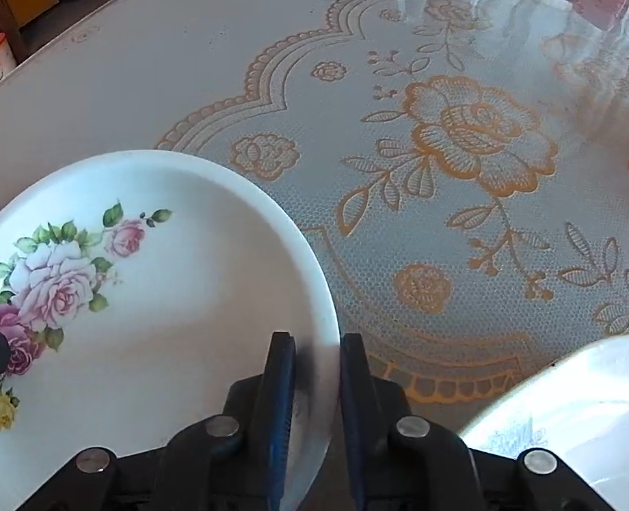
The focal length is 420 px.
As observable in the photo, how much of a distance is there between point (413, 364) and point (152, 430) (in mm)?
94

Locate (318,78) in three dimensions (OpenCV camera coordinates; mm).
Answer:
(2, -102, 227)

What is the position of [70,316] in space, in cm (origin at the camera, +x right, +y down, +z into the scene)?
(-9.6, 2.5, 14.4)

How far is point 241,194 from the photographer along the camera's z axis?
14.4 cm

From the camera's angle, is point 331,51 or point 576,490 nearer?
point 576,490

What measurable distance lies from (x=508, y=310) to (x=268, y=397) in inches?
4.34

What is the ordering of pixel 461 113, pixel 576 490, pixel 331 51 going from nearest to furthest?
pixel 576 490 → pixel 461 113 → pixel 331 51

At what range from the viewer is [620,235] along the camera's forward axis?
0.560 ft

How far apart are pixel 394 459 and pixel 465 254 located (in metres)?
0.11

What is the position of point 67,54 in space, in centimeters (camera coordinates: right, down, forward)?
(-19.5, -15.5, 26.1)

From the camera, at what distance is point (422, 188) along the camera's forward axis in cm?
18.5

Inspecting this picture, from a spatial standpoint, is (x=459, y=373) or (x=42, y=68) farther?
(x=42, y=68)

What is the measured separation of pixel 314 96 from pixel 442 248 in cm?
11.1

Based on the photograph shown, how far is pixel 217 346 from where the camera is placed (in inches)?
5.53

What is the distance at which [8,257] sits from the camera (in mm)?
138

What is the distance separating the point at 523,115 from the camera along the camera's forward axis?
21.4 cm

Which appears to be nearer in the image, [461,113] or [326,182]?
[326,182]

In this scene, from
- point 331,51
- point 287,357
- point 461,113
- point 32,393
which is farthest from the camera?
point 331,51

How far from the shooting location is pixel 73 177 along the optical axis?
0.15 meters

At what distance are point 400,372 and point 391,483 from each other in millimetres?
78

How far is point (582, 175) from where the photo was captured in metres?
0.19

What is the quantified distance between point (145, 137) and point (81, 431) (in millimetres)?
150

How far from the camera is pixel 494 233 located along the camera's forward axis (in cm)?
17.2
